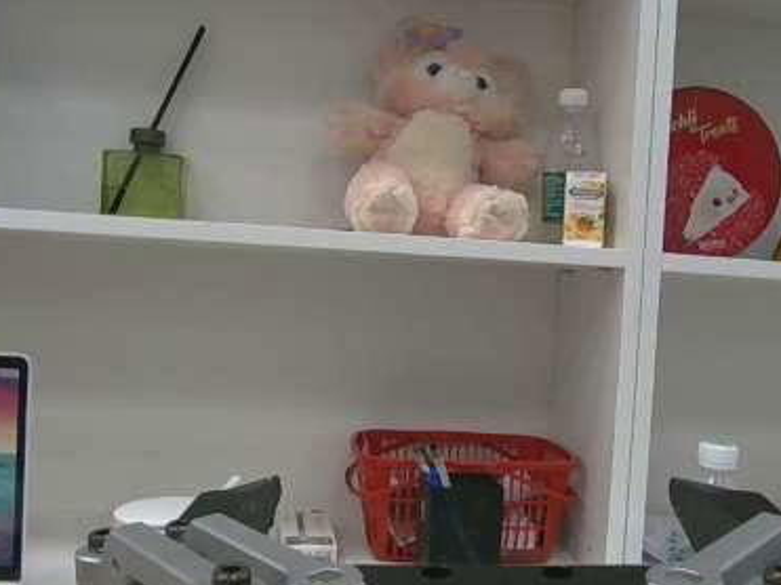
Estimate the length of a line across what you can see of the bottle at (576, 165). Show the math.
True size ≈ 5.8 cm
Edge pixels: (546, 163), (598, 168)
Size in the image = √((598 - 546)² + (168 - 163)²) = 52 px
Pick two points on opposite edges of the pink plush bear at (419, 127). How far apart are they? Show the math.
True size ≈ 22.1 cm
Edge pixels: (331, 121), (518, 134)
Size in the image = √((518 - 331)² + (134 - 121)²) = 187 px
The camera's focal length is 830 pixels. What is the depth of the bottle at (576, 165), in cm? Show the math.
Distance from the camera = focal length × true size / size in the image = 830 × 5.8 / 52 = 92.6 cm
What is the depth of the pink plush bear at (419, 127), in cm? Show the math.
Distance from the camera = focal length × true size / size in the image = 830 × 22.1 / 187 = 98.1 cm
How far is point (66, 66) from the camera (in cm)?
97.0
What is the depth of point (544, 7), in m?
1.042
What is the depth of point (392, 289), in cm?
102.9
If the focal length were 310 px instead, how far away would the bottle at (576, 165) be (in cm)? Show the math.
Distance from the camera = focal length × true size / size in the image = 310 × 5.8 / 52 = 34.6 cm
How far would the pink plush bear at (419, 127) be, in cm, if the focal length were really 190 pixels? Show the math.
Distance from the camera = focal length × true size / size in the image = 190 × 22.1 / 187 = 22.5 cm
